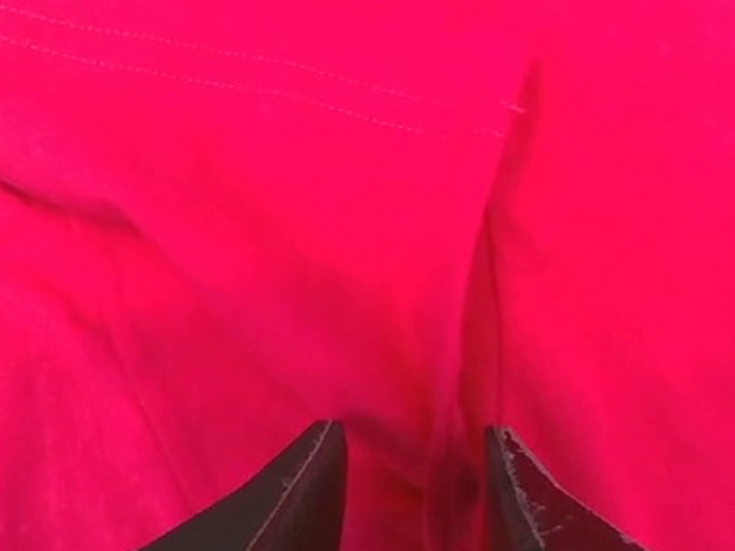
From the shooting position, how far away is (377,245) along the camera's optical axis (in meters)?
0.169

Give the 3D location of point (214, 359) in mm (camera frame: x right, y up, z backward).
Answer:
(-35, -20, -178)

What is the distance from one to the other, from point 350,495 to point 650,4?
13.0 centimetres

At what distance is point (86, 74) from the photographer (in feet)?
0.592

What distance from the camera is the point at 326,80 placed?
0.174 m

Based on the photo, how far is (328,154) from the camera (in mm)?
173

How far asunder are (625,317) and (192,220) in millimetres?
100

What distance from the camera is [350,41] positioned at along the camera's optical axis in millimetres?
175

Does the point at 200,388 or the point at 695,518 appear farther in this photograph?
the point at 200,388

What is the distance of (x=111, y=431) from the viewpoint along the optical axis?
0.182 metres

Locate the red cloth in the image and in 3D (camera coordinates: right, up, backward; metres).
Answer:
(307, 134), at (-0.013, 0.031, -0.173)

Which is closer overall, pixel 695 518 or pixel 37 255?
pixel 695 518

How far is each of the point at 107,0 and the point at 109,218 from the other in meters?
0.049

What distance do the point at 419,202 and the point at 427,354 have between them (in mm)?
34

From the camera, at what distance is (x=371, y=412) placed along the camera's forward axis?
169 millimetres

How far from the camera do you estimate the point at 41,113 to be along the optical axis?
181mm

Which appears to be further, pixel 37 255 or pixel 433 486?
pixel 37 255

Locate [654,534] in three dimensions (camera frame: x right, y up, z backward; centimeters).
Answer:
(6.3, -5.7, -15.9)
